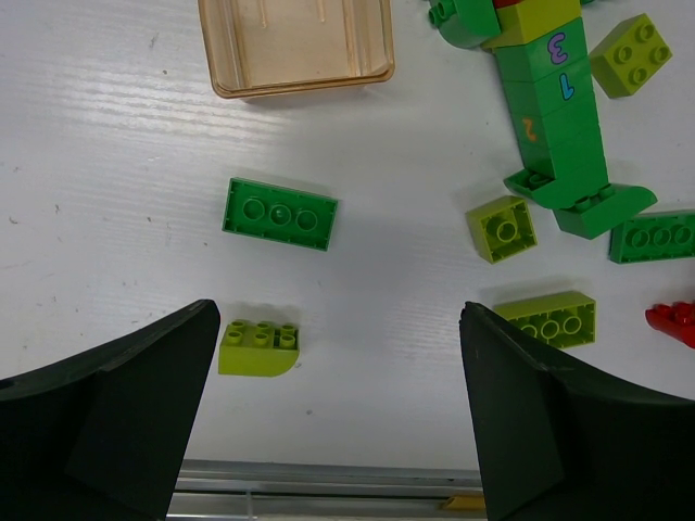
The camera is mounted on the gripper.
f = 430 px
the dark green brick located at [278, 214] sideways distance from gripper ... 1.4 inches left
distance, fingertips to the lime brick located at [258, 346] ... 4.8 inches
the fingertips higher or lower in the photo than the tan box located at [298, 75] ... lower
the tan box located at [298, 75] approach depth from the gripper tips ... 6.1 inches
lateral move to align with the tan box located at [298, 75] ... 0.9 inches left
